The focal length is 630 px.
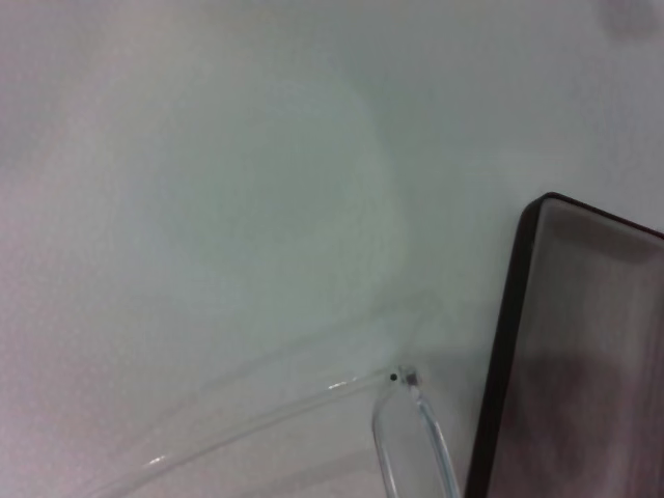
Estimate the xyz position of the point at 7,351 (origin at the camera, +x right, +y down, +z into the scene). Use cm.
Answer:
(-11.0, 3.3, 21.0)

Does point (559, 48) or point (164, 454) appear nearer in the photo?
point (164, 454)

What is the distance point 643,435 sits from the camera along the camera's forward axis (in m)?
0.26

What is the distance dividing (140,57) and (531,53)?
0.17 m

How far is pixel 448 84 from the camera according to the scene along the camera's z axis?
27.8 centimetres

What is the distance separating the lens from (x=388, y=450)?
0.24 m

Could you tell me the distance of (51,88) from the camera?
9.21 inches

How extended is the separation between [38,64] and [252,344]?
0.427 ft

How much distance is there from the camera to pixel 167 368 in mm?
223

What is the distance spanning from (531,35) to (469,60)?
0.121 ft

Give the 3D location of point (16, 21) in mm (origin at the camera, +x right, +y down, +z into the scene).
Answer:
(-121, -86, 236)

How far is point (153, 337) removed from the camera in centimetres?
22.4

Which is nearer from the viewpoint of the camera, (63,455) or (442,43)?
(63,455)

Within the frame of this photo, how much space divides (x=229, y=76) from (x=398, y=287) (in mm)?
110

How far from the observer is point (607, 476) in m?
0.25

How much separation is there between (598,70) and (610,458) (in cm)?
17.5

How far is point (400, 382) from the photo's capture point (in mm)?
244

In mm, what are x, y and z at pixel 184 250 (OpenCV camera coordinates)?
(-57, 0, 233)

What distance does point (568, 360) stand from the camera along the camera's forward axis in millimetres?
255

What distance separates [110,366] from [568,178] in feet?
0.67
